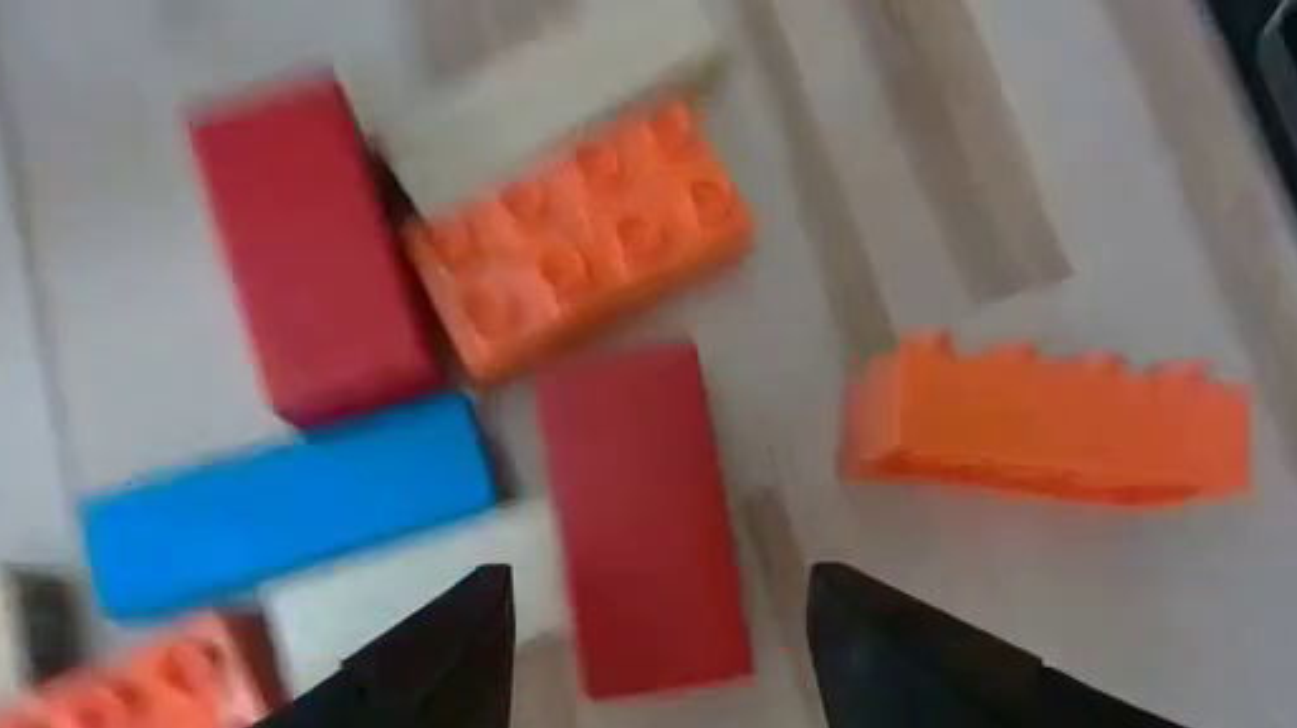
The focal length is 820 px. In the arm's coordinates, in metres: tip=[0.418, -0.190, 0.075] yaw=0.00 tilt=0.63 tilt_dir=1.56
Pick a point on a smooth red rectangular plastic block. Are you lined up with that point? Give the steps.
Smooth red rectangular plastic block: at (645, 534)
Where the gripper would land, going straight down: (643, 624)
Gap right in the image ~ 0.001 m
Gap up in the image ~ 0.015 m
Image right, in the arm's axes = (cos(yaw), sin(yaw)) = (cos(0.00), sin(0.00)) = (1.000, 0.000)
Image up, in the arm's axes = (-sin(yaw), cos(yaw)) = (0.000, 1.000)
Move = gap right * image right + gap up * image up = 0.001 * (1.000, 0.000) + 0.015 * (0.000, 1.000) = (0.001, 0.015) m
Target = tip + move = (0.418, -0.190) + (0.001, 0.015) = (0.419, -0.175) m
Distance to move = sqrt(0.001**2 + 0.015**2) = 0.015 m
Lined up (within 0.02 m)? 0.015 < 0.02, so yes
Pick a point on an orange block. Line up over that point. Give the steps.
Orange block: at (562, 251)
Where the gripper would land, going straight down: (643, 624)
Gap right in the image ~ -0.014 m
Gap up in the image ~ 0.071 m
Image right, in the arm's axes = (cos(yaw), sin(yaw)) = (cos(0.00), sin(0.00)) = (1.000, 0.000)
Image up, in the arm's axes = (-sin(yaw), cos(yaw)) = (0.000, 1.000)
Move = gap right * image right + gap up * image up = -0.014 * (1.000, 0.000) + 0.071 * (0.000, 1.000) = (-0.014, 0.071) m
Target = tip + move = (0.418, -0.190) + (-0.014, 0.071) = (0.404, -0.119) m
Distance to move = sqrt((-0.014)**2 + 0.071**2) = 0.072 m
Lined up before moving (within 0.02 m)? 0.072 >= 0.02, so no
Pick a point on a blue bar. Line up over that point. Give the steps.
Blue bar: at (231, 521)
Where the gripper would land, going straight down: (643, 624)
Gap right in the image ~ -0.076 m
Gap up in the image ~ 0.019 m
Image right, in the arm's axes = (cos(yaw), sin(yaw)) = (cos(0.00), sin(0.00)) = (1.000, 0.000)
Image up, in the arm's axes = (-sin(yaw), cos(yaw)) = (0.000, 1.000)
Move = gap right * image right + gap up * image up = -0.076 * (1.000, 0.000) + 0.019 * (0.000, 1.000) = (-0.076, 0.019) m
Target = tip + move = (0.418, -0.190) + (-0.076, 0.019) = (0.342, -0.171) m
Distance to move = sqrt((-0.076)**2 + 0.019**2) = 0.078 m
Lined up before moving (within 0.02 m)? 0.078 >= 0.02, so no
